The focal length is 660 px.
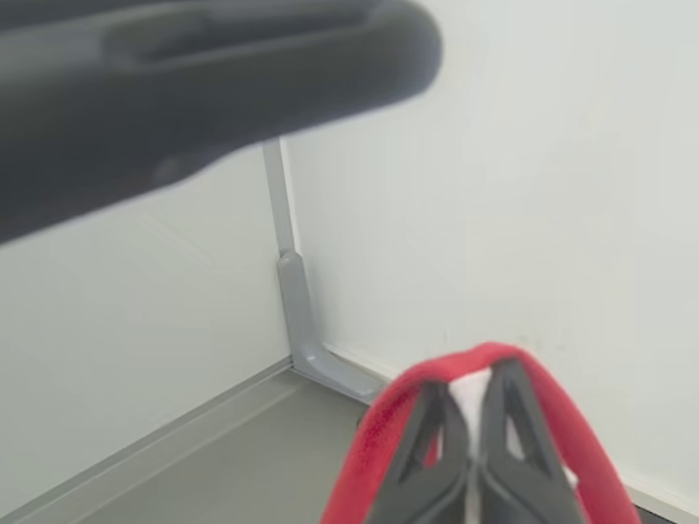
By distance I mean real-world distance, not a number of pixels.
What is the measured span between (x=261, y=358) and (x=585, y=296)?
48.2 cm

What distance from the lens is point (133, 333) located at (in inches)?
32.41

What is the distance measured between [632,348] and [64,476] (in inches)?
26.02

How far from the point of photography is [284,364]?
997mm

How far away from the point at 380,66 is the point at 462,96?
2.162 ft

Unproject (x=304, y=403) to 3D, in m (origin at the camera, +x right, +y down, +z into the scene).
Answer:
(-0.071, 0.222, 1.043)

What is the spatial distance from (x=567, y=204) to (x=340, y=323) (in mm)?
455

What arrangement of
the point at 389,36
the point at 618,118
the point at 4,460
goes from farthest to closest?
1. the point at 4,460
2. the point at 618,118
3. the point at 389,36

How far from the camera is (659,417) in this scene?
25.85 inches

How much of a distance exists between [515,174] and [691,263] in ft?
0.69

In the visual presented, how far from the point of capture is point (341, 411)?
102.1cm

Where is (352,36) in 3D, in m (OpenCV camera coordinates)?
(0.001, -0.028, 0.087)

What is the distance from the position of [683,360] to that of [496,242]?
245 millimetres

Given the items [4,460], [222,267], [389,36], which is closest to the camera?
[389,36]

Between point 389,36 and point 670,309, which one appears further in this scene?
point 670,309

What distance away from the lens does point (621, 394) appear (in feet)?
2.25

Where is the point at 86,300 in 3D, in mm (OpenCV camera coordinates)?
(-285, 44, 778)

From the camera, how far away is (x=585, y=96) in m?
0.61

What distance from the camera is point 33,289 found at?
28.97 inches

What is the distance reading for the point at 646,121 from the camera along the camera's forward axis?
57.4cm

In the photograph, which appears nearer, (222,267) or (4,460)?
(4,460)

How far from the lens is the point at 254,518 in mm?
852
